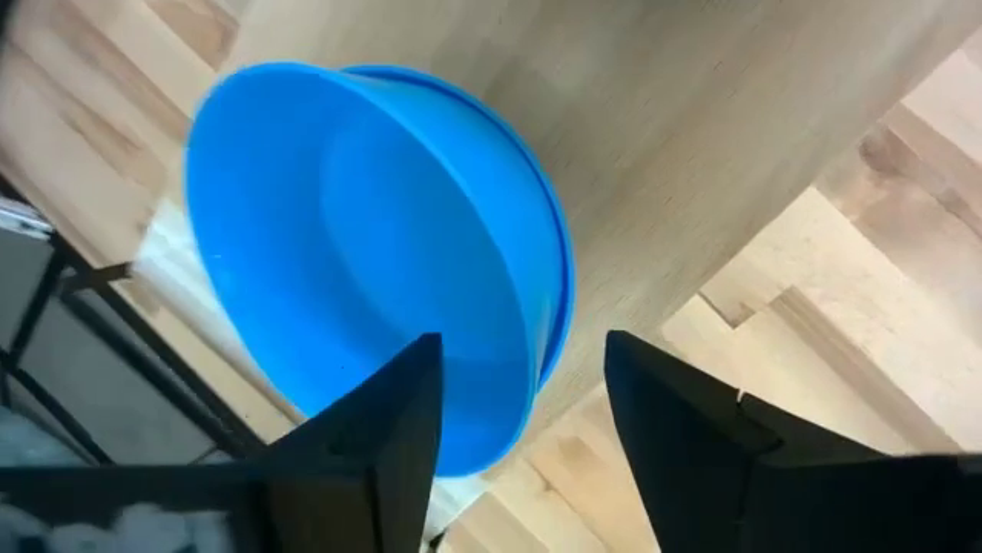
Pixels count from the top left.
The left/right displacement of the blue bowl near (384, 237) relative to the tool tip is 48 mm left.
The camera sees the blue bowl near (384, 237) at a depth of 177 mm.
